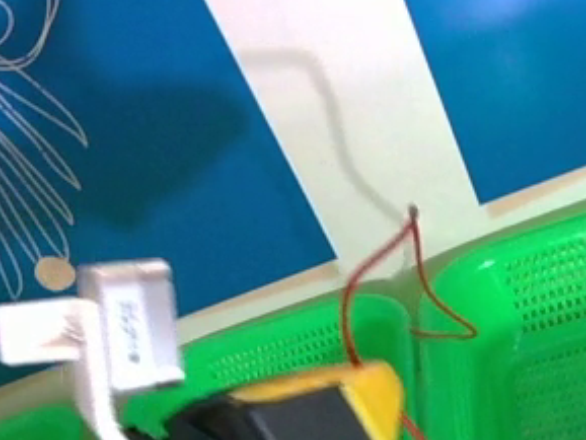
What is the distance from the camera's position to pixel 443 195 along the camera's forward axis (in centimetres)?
64.5

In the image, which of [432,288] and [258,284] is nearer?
[432,288]

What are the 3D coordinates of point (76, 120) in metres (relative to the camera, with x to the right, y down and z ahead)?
(-0.164, -0.073, 0.613)

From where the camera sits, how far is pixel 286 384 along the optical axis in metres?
0.290

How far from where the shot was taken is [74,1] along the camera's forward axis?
1.862 feet

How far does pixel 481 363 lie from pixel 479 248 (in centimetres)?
9.3

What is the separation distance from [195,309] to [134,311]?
460 mm

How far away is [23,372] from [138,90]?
1.022ft

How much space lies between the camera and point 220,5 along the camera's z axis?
569 mm

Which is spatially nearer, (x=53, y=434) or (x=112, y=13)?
(x=112, y=13)

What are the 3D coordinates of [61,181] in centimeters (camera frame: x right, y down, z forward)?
(-18.4, -2.9, 63.9)

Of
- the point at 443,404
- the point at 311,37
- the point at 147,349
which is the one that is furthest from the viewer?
the point at 311,37

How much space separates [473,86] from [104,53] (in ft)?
0.877

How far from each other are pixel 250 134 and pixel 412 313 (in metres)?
0.212

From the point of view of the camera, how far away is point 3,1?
0.568 metres

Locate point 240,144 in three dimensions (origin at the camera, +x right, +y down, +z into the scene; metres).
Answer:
(-0.040, -0.056, 0.622)

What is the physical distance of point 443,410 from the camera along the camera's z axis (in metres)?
0.533

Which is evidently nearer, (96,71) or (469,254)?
(96,71)

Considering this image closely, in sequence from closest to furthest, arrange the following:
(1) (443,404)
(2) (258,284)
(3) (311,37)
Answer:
(1) (443,404), (3) (311,37), (2) (258,284)

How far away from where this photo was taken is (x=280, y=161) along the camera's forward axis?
630 millimetres

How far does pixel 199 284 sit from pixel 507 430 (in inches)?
11.15

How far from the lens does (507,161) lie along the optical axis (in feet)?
2.064

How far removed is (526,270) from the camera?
0.639 meters
